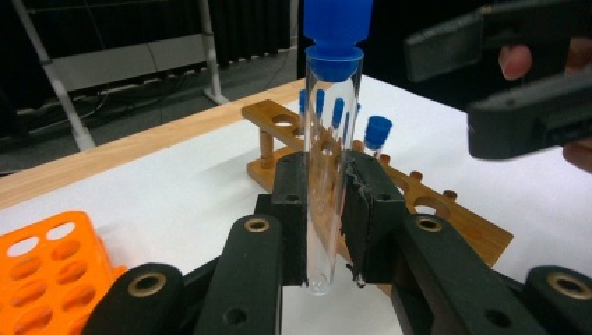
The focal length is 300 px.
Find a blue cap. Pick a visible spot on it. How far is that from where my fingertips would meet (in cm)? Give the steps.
Where the fingertips would meet: at (321, 188), depth ≈ 11.4 cm
Blue cap: at (379, 126), depth ≈ 20.0 cm
Forward = object depth - fingertip depth = 20.0 - 11.4 = 8.6 cm
Right of the fingertips ≈ 4.5 cm
Down from the fingertips ≈ -3.5 cm
Total distance = √(forward² + right² + down²) = √(8.6² + 4.5² + (-3.5)²) = 10.3 cm
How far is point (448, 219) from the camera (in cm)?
19.0
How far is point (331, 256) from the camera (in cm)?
9.6
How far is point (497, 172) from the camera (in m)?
0.365
